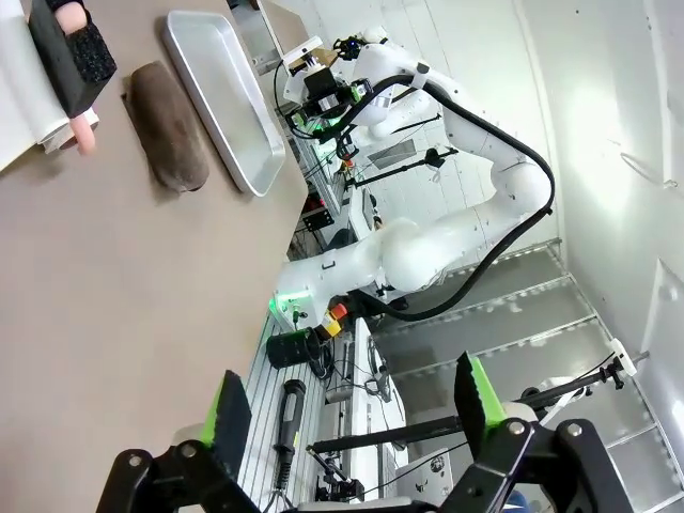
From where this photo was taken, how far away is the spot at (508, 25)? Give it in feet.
9.7 feet

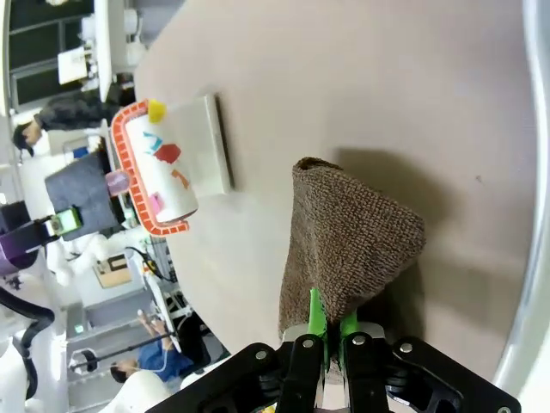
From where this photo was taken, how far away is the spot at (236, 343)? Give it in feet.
1.6 feet

